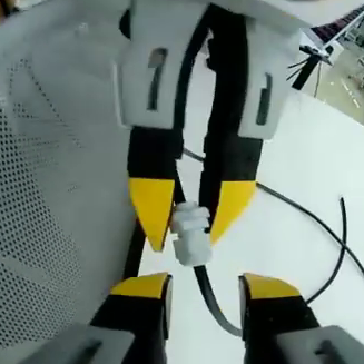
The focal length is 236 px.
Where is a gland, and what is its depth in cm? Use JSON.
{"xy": [192, 232], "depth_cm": 10.6}
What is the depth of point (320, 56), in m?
0.513
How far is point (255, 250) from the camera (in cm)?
30.0
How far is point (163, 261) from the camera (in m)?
0.254
